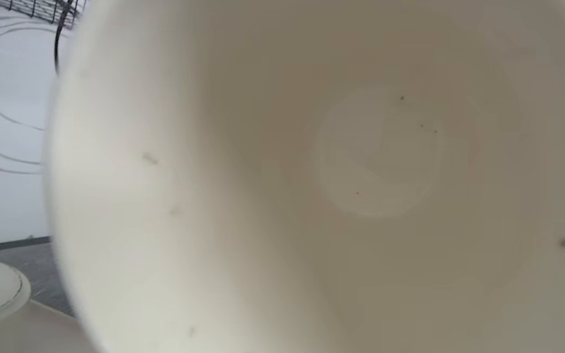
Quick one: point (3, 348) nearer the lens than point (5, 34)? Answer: Yes.
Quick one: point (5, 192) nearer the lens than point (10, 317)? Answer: No.
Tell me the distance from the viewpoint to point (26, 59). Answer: 19.3 inches.
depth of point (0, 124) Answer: 19.6 inches.
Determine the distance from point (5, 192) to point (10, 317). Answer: 9.8 inches.
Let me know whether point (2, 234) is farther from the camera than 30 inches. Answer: No.
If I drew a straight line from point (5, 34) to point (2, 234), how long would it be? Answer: 9.9 inches.
